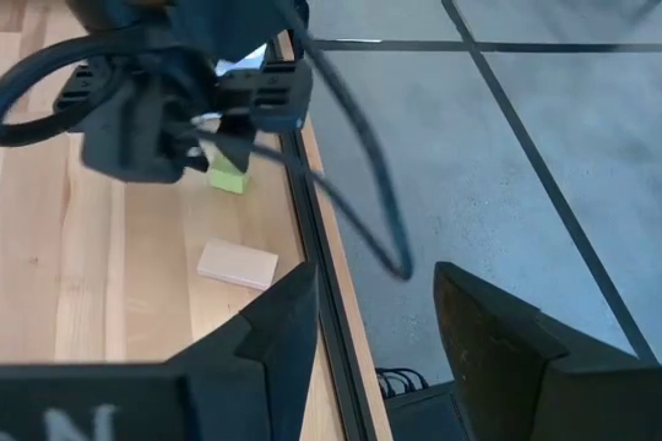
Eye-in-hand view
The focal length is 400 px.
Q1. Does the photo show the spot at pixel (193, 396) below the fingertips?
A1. Yes.

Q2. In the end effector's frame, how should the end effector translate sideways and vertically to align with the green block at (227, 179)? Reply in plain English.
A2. Move 11.8 centimetres to the left and 3.9 centimetres down.

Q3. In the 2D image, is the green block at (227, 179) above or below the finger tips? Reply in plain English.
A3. In the 2D image, the green block at (227, 179) is above the finger tips.

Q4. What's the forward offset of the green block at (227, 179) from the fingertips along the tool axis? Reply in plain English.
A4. Approximately 26.1 centimetres.

